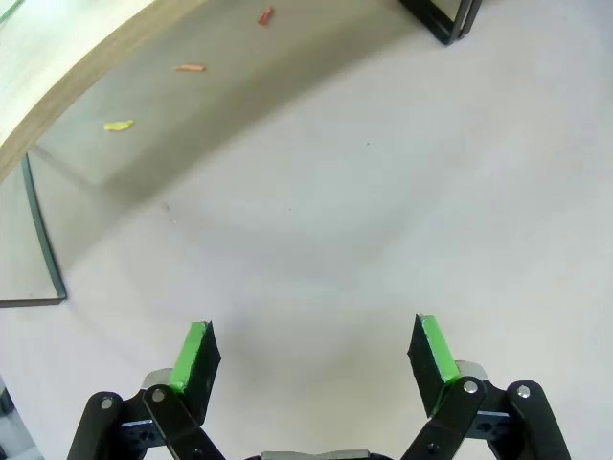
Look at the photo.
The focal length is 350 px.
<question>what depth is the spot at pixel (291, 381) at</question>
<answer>23.1 centimeters</answer>
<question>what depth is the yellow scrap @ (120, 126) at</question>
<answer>26.6 centimeters</answer>
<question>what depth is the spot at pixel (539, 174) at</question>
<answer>22.0 centimeters</answer>
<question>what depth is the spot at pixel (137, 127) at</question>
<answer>26.3 centimeters</answer>
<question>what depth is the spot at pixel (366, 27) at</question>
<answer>24.5 centimeters</answer>
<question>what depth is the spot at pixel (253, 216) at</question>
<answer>24.3 centimeters</answer>
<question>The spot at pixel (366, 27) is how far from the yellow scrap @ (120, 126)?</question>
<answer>22.5 centimeters</answer>
